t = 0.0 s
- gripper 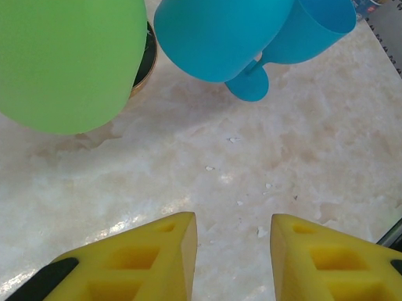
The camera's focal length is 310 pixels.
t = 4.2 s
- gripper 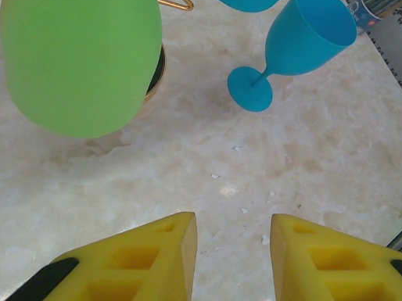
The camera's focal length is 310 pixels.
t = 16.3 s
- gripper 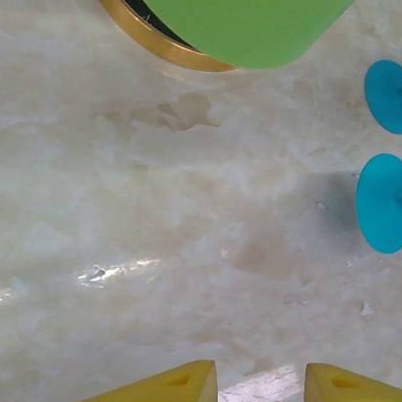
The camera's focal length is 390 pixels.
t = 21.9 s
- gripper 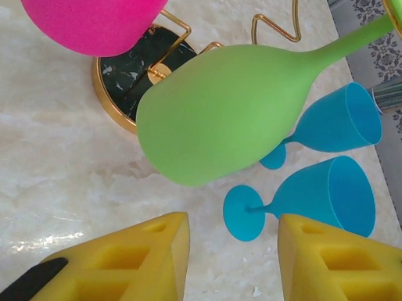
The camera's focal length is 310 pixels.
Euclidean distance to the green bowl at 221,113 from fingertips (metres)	0.078
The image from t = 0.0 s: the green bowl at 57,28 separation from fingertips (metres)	0.098
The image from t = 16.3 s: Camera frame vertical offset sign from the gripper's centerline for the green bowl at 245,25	up
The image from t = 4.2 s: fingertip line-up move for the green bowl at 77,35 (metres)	0.063 left, 0.047 up
